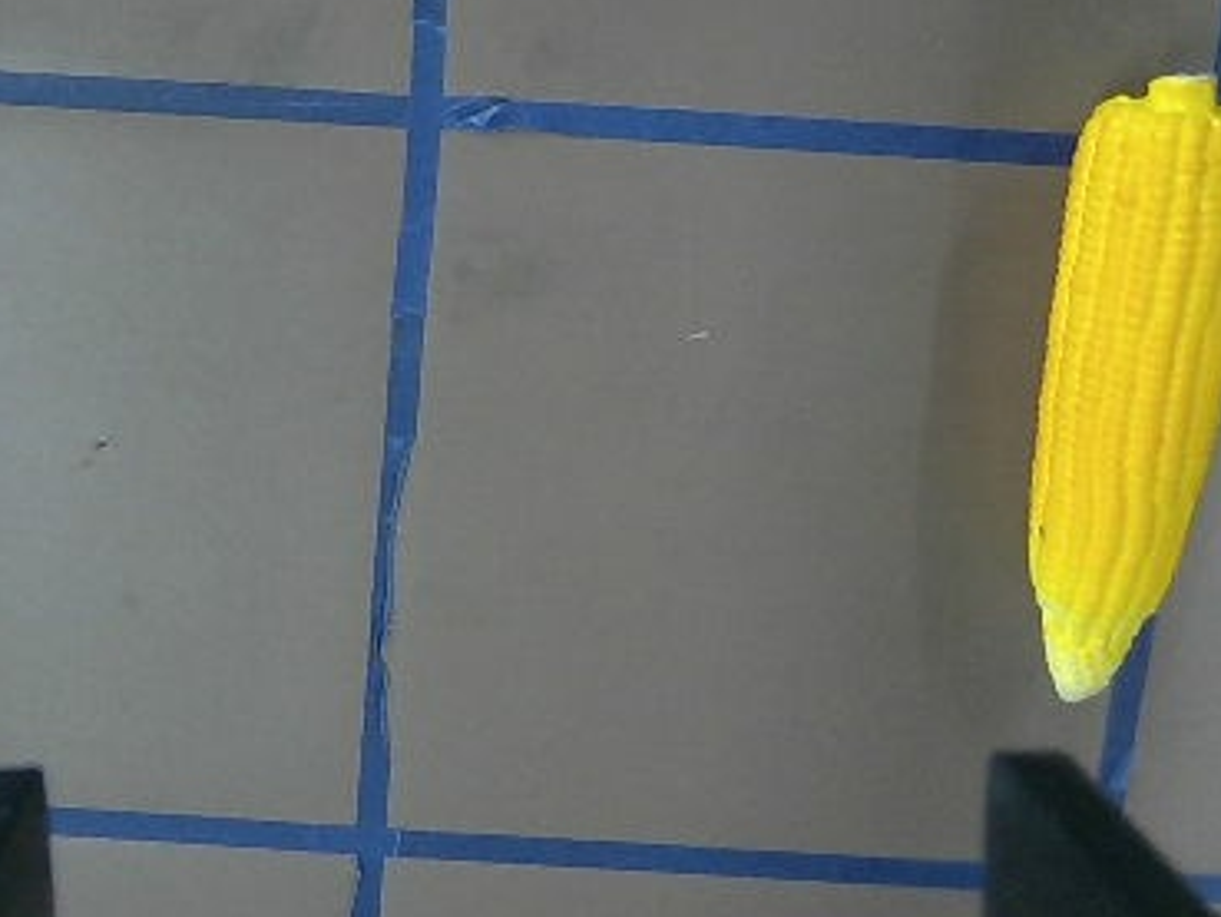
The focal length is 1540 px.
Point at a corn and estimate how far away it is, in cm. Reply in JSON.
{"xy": [1169, 170], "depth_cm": 41.4}
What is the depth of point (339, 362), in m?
0.471
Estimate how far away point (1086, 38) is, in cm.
45.1
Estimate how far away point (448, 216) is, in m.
0.462
